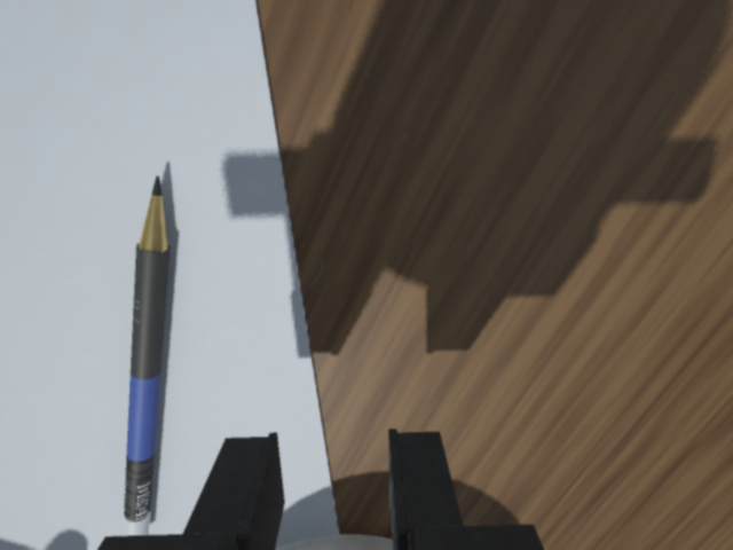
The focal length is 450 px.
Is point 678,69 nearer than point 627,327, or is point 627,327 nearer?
point 678,69

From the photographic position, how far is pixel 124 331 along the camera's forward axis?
0.139 meters

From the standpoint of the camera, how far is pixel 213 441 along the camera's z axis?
15.4 centimetres

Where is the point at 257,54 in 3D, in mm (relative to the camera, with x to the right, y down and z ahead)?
(-27, -54, 111)

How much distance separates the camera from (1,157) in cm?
12.0

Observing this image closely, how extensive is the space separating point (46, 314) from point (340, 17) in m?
0.120

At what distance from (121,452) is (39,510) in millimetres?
45

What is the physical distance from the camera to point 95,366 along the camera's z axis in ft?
0.471

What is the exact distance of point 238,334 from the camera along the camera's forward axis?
0.139 m

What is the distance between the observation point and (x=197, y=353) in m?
0.142

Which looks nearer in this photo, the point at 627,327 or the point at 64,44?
the point at 64,44

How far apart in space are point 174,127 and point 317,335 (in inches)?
2.78

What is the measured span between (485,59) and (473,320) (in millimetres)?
73

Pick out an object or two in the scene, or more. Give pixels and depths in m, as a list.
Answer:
- pen (146, 364): 0.134 m

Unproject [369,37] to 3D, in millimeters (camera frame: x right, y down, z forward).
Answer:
(1, -58, 111)

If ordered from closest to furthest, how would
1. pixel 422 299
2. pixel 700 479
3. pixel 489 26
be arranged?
pixel 489 26 < pixel 422 299 < pixel 700 479

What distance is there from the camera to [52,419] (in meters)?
0.151

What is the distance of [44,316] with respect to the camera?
0.450ft
